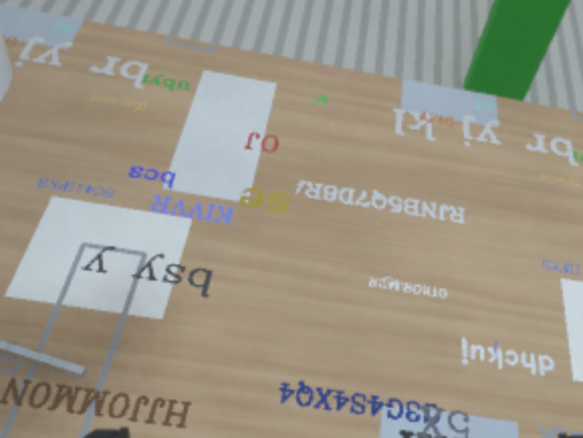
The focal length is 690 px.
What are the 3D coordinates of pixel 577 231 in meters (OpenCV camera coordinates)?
(0.140, 0.006, 0.324)

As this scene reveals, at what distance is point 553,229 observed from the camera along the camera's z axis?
12.74 inches

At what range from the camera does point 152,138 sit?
0.336m

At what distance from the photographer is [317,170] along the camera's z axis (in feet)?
1.093

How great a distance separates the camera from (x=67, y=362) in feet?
0.858

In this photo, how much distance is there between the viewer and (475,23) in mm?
1719

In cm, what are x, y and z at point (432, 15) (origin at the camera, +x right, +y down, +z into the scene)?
(36.0, -52.2, 172.1)

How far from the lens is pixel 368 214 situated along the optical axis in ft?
1.048

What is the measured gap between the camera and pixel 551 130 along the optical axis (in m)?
0.366

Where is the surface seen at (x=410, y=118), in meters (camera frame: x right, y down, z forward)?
(0.063, -0.054, 0.361)

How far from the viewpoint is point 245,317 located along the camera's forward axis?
0.283 metres

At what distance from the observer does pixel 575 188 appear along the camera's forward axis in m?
0.341
